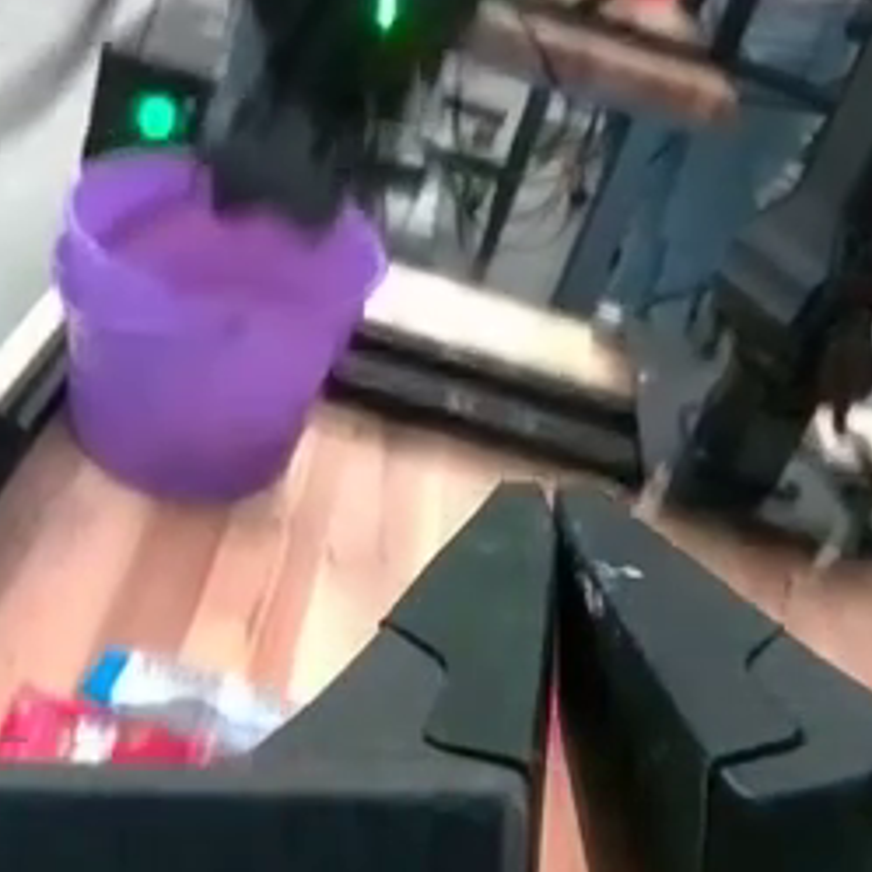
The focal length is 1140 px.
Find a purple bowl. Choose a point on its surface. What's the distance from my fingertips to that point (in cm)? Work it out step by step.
Where the fingertips would meet: at (560, 544), depth ≈ 11.0 cm
Purple bowl: at (204, 320), depth ≈ 45.7 cm
Forward = object depth − fingertip depth = 45.7 − 11.0 = 34.7 cm
Right of the fingertips ≈ -11.1 cm
Down from the fingertips ≈ -2.9 cm
Distance = √(forward² + right² + down²) = √(34.7² + (-11.1)² + (-2.9)²) = 36.5 cm
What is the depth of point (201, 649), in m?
0.453
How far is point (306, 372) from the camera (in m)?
0.503
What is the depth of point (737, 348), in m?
0.621
